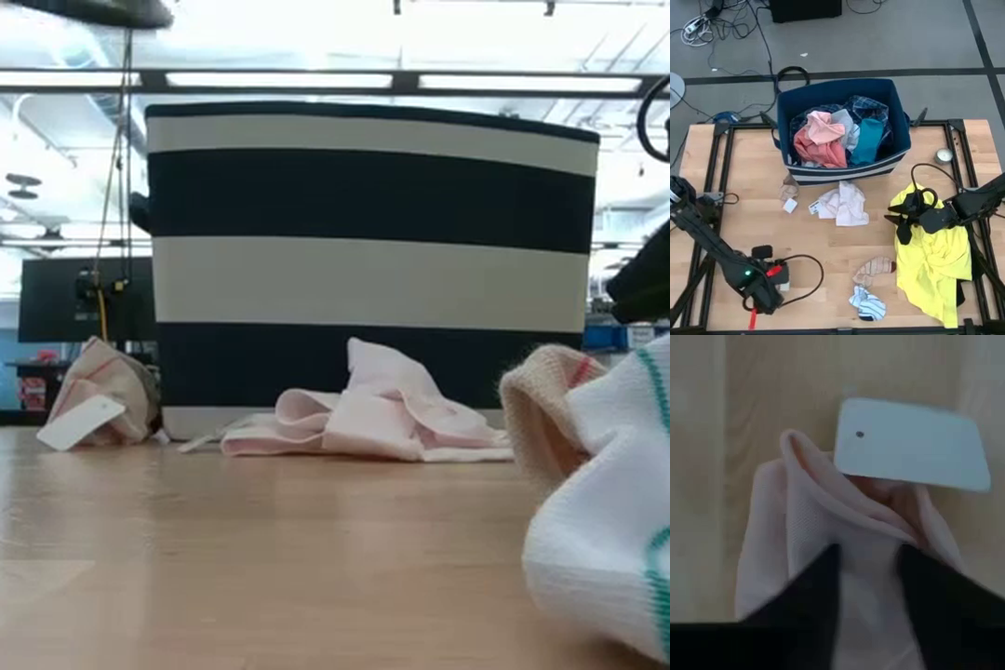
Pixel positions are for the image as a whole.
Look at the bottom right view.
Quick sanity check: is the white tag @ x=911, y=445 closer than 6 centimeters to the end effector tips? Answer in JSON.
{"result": true}

